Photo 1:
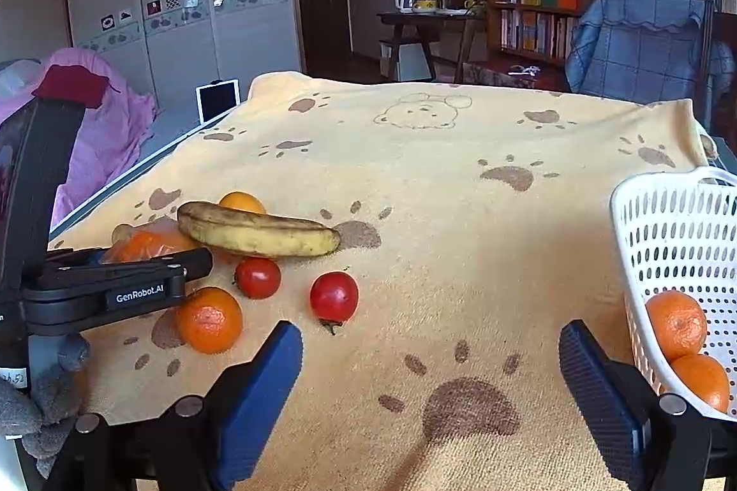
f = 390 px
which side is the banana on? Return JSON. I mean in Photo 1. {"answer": "left"}
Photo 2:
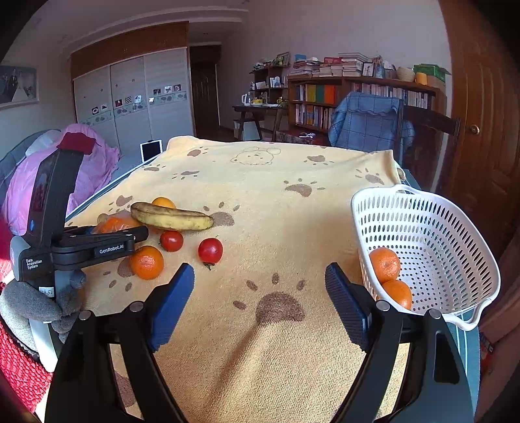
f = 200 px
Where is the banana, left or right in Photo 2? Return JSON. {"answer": "left"}
